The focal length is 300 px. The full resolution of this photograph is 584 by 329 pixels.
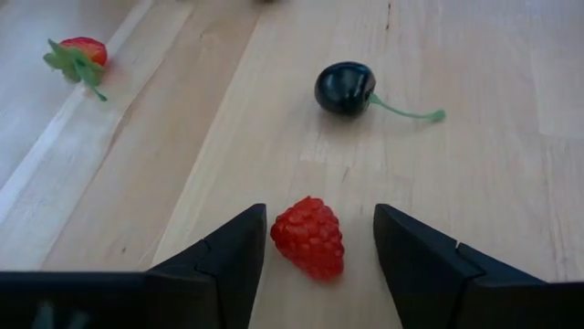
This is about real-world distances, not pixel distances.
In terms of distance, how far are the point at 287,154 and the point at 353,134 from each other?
30 millimetres

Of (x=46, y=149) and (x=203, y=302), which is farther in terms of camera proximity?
(x=46, y=149)

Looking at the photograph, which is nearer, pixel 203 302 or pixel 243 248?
pixel 203 302

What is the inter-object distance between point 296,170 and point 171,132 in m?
0.07

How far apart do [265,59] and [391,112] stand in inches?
2.81

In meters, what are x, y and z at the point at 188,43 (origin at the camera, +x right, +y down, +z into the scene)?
(-0.062, -0.072, 0.171)

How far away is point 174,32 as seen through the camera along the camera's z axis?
17.7 cm

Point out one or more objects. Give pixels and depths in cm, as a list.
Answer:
- dark cherry (345, 89): 11.8 cm
- red raspberry (310, 237): 9.7 cm
- strawberry (81, 52): 15.5 cm

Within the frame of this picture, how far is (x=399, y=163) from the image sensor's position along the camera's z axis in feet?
0.39

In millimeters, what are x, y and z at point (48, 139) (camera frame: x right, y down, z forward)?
(-128, -15, 152)

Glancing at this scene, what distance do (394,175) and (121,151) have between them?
0.413ft

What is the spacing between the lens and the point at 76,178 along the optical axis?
0.14 m

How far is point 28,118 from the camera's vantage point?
0.16 meters

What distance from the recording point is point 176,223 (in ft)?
0.40

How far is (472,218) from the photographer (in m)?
0.11

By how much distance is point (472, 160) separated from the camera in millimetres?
115

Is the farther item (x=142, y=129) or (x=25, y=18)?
(x=25, y=18)

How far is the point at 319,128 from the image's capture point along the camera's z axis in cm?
13.2
